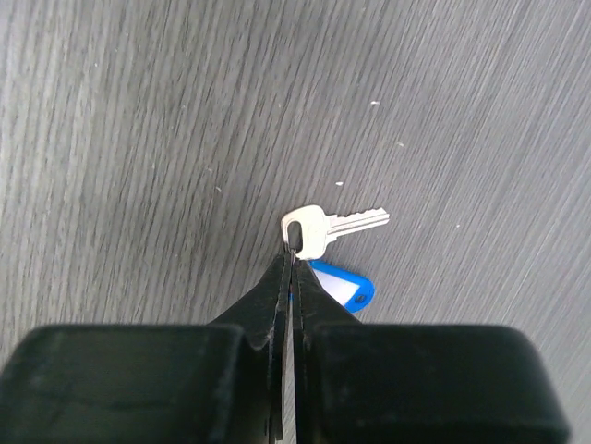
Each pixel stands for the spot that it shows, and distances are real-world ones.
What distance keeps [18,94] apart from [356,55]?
0.354ft

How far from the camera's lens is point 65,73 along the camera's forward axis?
10.2 centimetres

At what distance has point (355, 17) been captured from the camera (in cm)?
12.7

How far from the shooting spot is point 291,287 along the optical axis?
112 mm

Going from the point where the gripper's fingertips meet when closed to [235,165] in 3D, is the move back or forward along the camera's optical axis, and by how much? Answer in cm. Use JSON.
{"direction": "back", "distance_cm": 1.8}

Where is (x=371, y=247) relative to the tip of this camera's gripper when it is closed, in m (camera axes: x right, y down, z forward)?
(0.038, -0.006, 0.021)

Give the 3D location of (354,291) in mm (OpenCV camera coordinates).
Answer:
(27, 33, 171)

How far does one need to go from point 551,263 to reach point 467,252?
0.273 ft

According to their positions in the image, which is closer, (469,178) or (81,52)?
(81,52)

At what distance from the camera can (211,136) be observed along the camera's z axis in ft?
0.41

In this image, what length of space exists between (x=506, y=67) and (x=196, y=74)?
0.14 metres

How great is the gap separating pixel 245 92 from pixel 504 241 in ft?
0.56

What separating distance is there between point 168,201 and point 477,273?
17.6 centimetres

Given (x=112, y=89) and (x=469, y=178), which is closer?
(x=112, y=89)

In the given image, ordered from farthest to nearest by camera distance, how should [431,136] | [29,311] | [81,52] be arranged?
[431,136] > [29,311] > [81,52]

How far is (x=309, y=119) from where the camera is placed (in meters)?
0.14

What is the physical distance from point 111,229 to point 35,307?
0.123ft

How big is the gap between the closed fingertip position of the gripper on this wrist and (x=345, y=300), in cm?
3.9

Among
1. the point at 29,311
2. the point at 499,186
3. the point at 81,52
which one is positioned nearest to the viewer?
the point at 81,52

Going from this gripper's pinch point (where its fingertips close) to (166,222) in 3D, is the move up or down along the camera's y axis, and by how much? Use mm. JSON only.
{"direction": "up", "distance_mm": 18}

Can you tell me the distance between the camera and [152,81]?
4.37 inches

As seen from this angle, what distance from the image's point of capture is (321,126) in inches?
5.44

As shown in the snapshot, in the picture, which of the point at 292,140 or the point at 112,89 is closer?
the point at 112,89

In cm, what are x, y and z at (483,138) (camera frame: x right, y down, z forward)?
(8.9, -4.0, 17.1)

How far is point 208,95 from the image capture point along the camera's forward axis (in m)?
0.12

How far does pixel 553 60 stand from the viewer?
17.0cm

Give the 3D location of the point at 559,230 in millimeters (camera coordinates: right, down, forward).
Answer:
(165, 6, 225)
